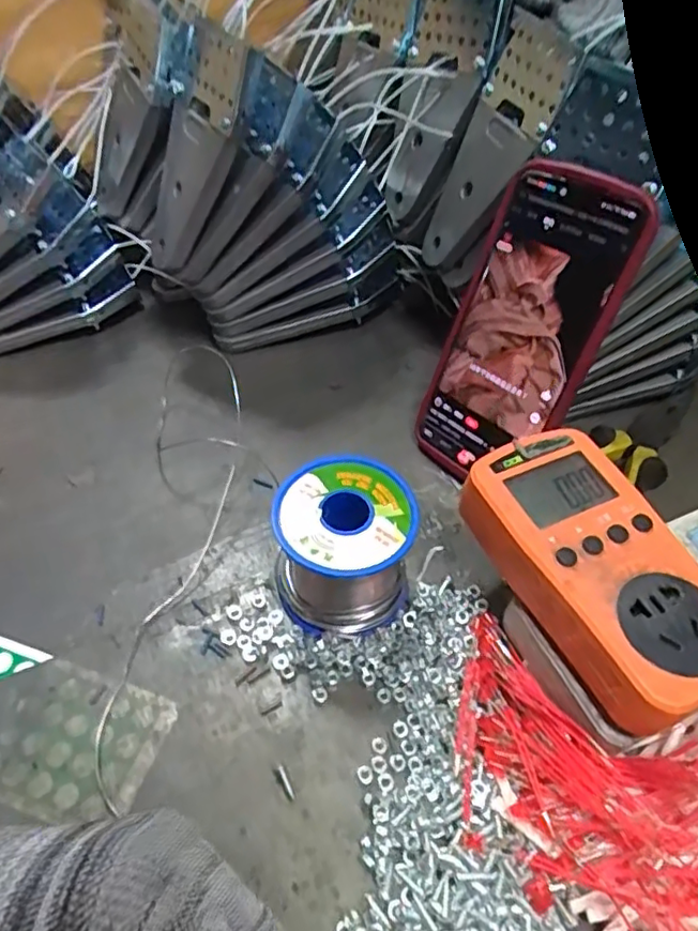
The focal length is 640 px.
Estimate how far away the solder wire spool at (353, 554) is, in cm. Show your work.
Edges: (345, 454), (344, 634)
Actual size parallel to the image plane ≈ 8.9 cm
Size in pixels = sqrt((345 - 344)^2 + (634 - 454)^2) = 180 px
Distance from the camera = focal length * actual size / size in pixels = 640 * 8.9 / 180 = 31.6 cm
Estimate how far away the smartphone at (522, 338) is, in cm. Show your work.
Edges: (585, 167), (460, 480)
Actual size parallel to the image plane ≈ 18.6 cm
Size in pixels = sqrt((585 - 460)^2 + (480 - 167)^2) = 337 px
Distance from the camera = focal length * actual size / size in pixels = 640 * 18.6 / 337 = 35.3 cm
